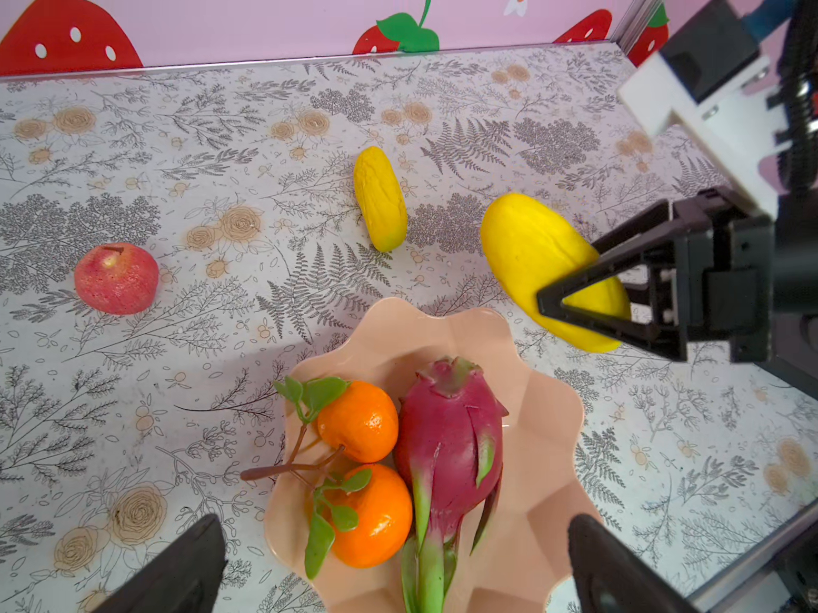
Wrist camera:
Suppose the photo is turned upside down. Does the small red fruit at column 117, row 268 end up nearer the top than the magenta dragon fruit at column 447, row 452?

No.

If you widened the canvas to add room next to the small red fruit at column 117, row 268 on the side away from the magenta dragon fruit at column 447, row 452, which edge would you extend, right or left?

Left.

Someone behind the camera is looking at the small red fruit at column 117, row 268. Which way should they turn their head to see the magenta dragon fruit at column 447, row 452, right or left?

Right.

